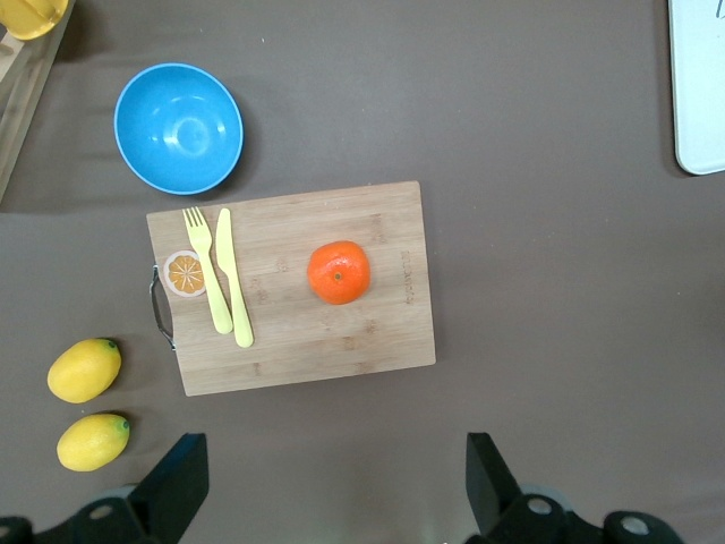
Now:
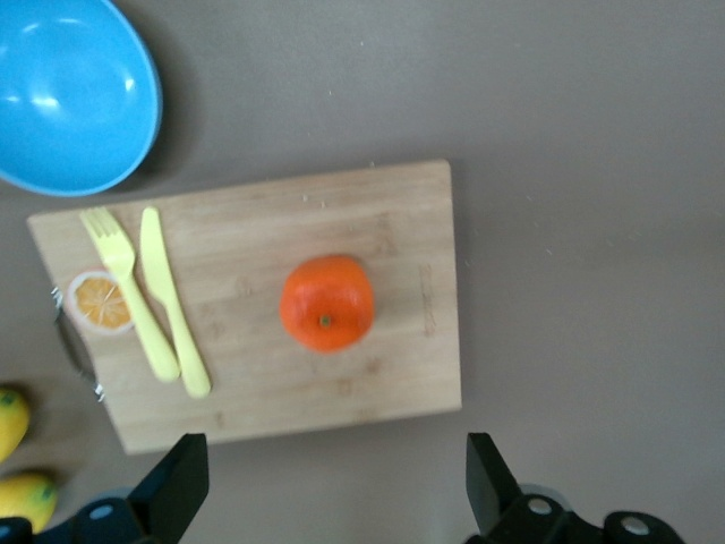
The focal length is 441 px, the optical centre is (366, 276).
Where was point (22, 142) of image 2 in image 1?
[156, 164]
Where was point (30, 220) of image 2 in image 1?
[148, 216]
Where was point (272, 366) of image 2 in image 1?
[298, 325]
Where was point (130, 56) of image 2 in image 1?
[226, 115]
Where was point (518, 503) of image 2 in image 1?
on the gripper
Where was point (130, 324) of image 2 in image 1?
[203, 290]
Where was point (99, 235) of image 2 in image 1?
[191, 224]
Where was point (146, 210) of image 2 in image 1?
[222, 210]
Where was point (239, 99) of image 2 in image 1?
[286, 142]
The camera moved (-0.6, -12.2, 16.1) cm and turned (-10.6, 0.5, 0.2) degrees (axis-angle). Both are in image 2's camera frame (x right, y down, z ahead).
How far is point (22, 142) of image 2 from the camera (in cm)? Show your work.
In image 1: (156, 164)
Lens distortion: small
Without the rotation = (156, 164) rotated by (10.6, -0.5, -0.2) degrees = (136, 72)
Shift in x = 136 - 22 = 114 px
Pixels from centre = 136 - 366 = -230 px
Depth = (focal length * move right - pixels from centre * move ahead) / shift = (441 * (-0.6) - (-230) * 16.1) / 114 = (-264.6 - (-3703)) / 114 = 3438.4 / 114 = 30.2 cm
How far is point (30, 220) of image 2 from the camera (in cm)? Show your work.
In image 1: (148, 216)
Lens distortion: small
Without the rotation = (148, 216) rotated by (10.6, -0.5, -0.2) degrees = (133, 130)
Shift in x = 133 - 30 = 103 px
Pixels from centre = 133 - 366 = -233 px
Depth = (focal length * move right - pixels from centre * move ahead) / shift = (441 * (-0.6) - (-233) * 16.1) / 103 = (-264.6 - (-3751.3)) / 103 = 3486.7 / 103 = 33.9 cm
